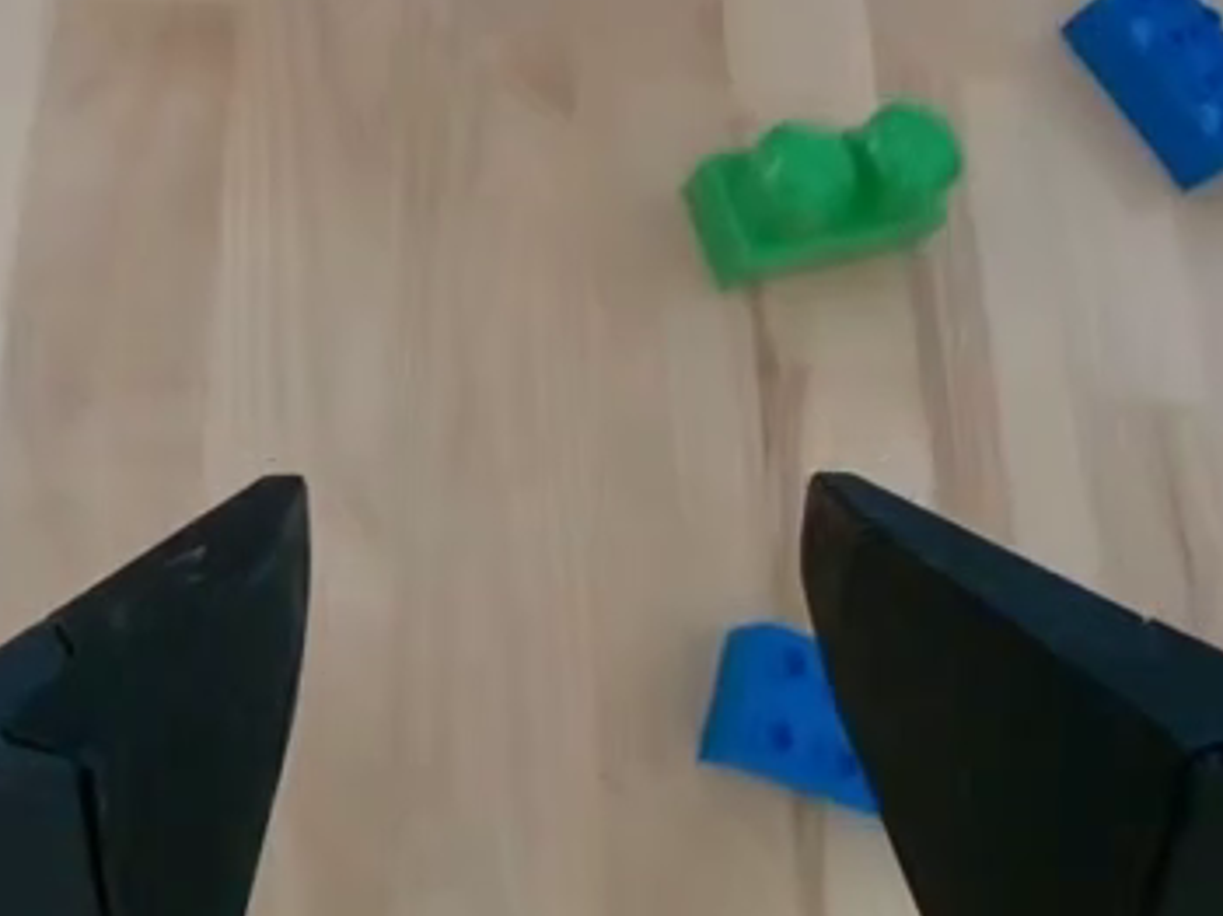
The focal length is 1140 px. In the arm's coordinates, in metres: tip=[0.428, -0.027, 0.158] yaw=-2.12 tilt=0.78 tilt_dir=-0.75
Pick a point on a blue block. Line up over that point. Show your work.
Blue block: at (777, 707)
Where the gripper would land: (365, 709)
Error right in the image ~ 0.089 m
Error up in the image ~ 0.000 m
Image right, in the arm's axes = (cos(yaw), sin(yaw)) = (cos(-2.12), sin(-2.12)) = (-0.522, -0.853)
Image up, in the arm's axes = (-sin(yaw), cos(yaw)) = (0.853, -0.522)
Move = error right * image right + error up * image up = 0.089 * (-0.522, -0.853) + 0.000 * (0.853, -0.522) = (-0.046, -0.076) m
Target = tip + move = (0.428, -0.027) + (-0.046, -0.076) = (0.382, -0.103) m
Distance to move = sqrt((-0.046)**2 + (-0.076)**2) = 0.089 m
Lined up already (within 0.02 m)? 0.089 >= 0.02, so no
